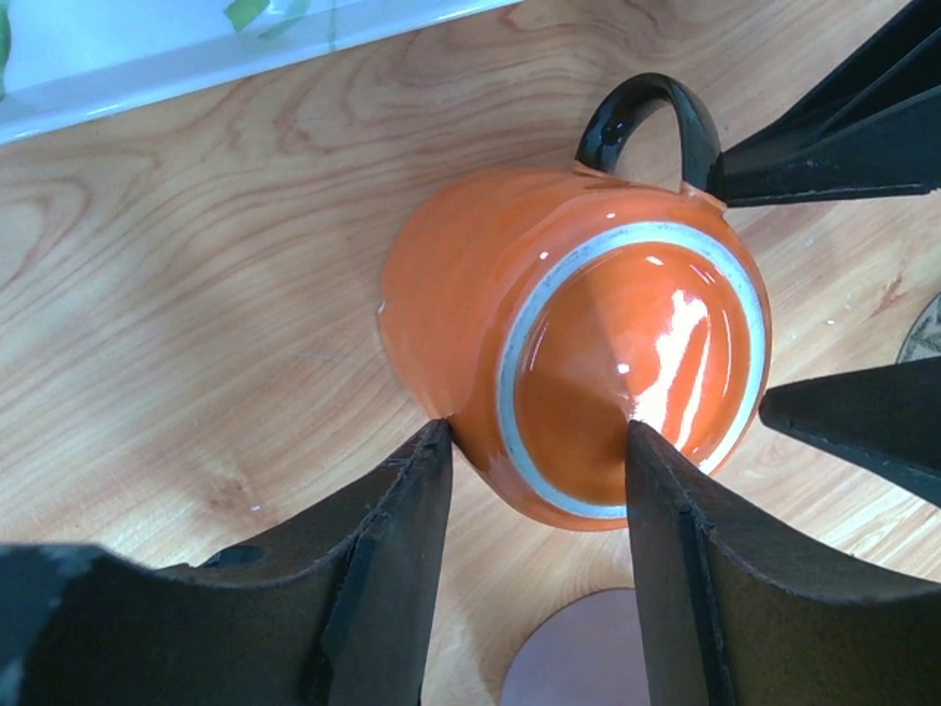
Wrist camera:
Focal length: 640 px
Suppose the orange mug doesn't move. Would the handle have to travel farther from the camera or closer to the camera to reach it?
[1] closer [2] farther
1
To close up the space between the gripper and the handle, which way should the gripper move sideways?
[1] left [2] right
2
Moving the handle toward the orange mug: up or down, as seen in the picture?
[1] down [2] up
1
